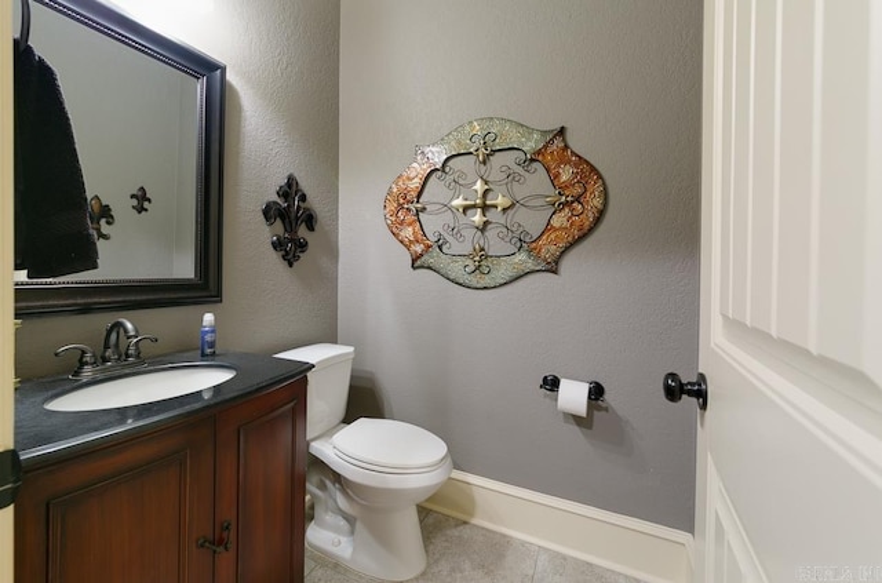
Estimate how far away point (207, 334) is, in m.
1.220
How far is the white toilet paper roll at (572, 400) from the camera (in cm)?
140.8
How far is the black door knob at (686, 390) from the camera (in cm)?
68.4
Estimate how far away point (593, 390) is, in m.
1.451
